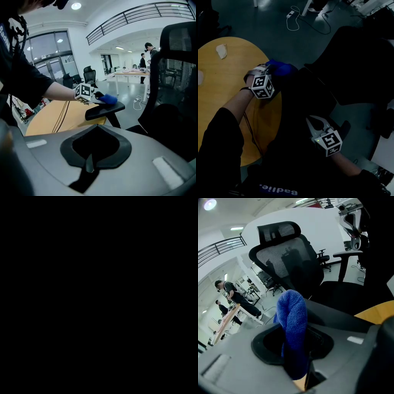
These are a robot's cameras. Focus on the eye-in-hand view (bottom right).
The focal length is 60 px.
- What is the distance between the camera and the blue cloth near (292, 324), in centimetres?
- About 7.2 cm from the camera.
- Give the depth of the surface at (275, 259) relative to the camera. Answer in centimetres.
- Roughly 31.1 cm from the viewpoint.
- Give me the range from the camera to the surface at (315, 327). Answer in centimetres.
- About 7.0 cm.
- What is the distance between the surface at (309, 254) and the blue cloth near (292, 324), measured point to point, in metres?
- 0.555 m
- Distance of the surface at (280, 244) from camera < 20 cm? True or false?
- false
